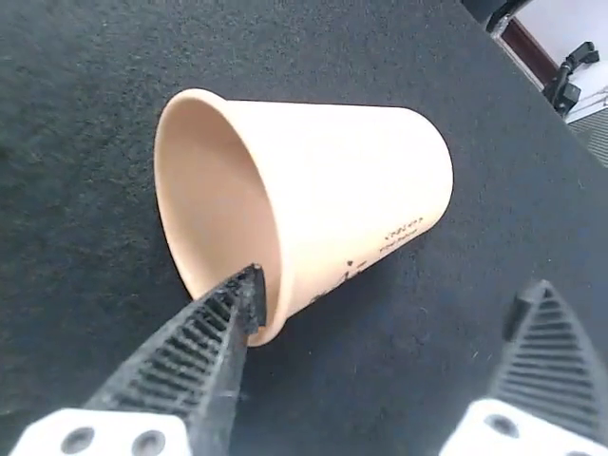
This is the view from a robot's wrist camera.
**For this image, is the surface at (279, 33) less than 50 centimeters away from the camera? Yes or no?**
Yes

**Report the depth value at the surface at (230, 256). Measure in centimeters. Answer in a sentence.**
Along the camera's viewing axis, the surface at (230, 256) is 15.8 centimeters out.

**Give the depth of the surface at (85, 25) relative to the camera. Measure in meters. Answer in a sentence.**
The camera sees the surface at (85, 25) at a depth of 0.163 meters.

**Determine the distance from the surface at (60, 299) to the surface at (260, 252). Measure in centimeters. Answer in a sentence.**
The direct distance between the surface at (60, 299) and the surface at (260, 252) works out to 6.8 centimeters.

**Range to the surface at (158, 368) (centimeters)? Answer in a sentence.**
Relative to the camera, the surface at (158, 368) sits at a depth of 9.2 centimeters.

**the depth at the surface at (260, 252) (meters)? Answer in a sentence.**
The camera is separated from the surface at (260, 252) by 0.162 meters.

